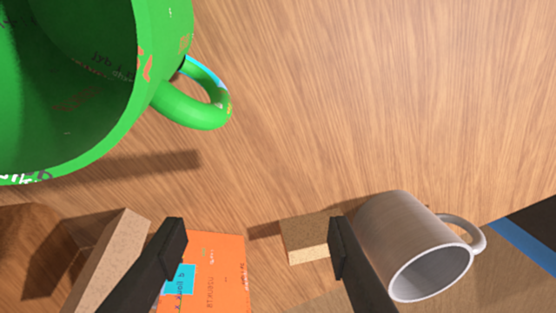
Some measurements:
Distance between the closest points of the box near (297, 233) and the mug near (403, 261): 0.7 inches
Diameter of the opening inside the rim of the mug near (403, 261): 2.8 inches
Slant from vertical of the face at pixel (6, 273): 0°
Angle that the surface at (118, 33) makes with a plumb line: 90°
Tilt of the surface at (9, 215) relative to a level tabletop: 90°
